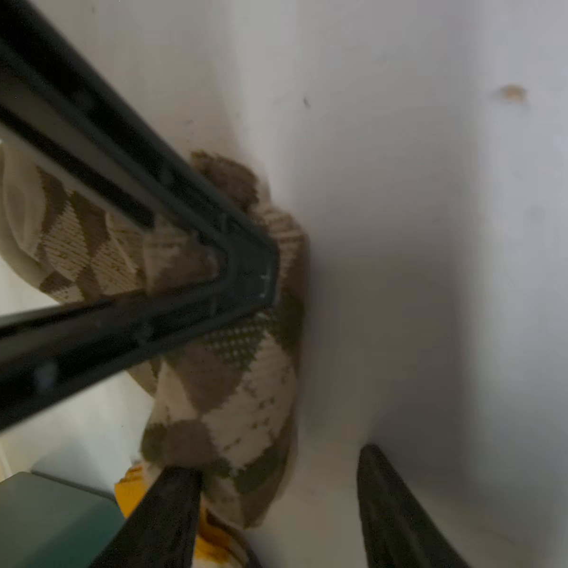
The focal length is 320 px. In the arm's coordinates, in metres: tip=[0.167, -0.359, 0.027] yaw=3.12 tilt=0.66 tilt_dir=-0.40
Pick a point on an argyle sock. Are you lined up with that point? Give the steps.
Argyle sock: pixel (234, 394)
Spot straight below the gripper: (277, 467)
Gap right in the picture ≈ -0.004 m
Gap up in the picture ≈ 0.028 m
Picture right, in the arm's axes = (cos(yaw), sin(yaw)) = (cos(3.12), sin(3.12)) = (-1.000, 0.022)
Picture up, in the arm's axes = (-sin(yaw), cos(yaw)) = (-0.022, -1.000)
Move = gap right × picture right + gap up × picture up = -0.004 × (-1.000, 0.022) + 0.028 × (-0.022, -1.000) = (0.003, -0.028) m
Target = tip + move = (0.167, -0.359) + (0.003, -0.028) = (0.170, -0.387) m
Distance to move = √(0.003² + (-0.028)²) = 0.028 m
Lined up (within 0.02 m)? 0.028 ≥ 0.02, so no
